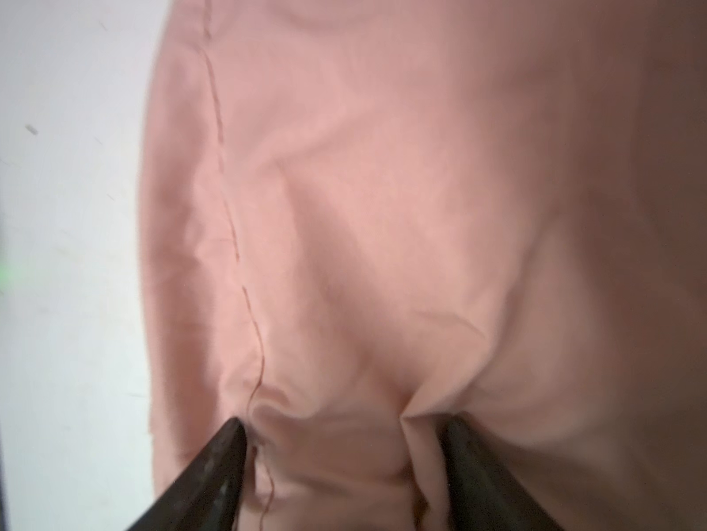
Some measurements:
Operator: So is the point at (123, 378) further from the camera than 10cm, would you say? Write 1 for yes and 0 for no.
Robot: 1
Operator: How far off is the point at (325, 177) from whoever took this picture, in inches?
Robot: 4in.
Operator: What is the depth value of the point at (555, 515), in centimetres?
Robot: 9cm.
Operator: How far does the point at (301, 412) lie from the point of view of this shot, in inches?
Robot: 4in.
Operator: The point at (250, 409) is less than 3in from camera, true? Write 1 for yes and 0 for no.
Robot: 0
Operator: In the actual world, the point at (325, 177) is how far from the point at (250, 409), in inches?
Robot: 3in.
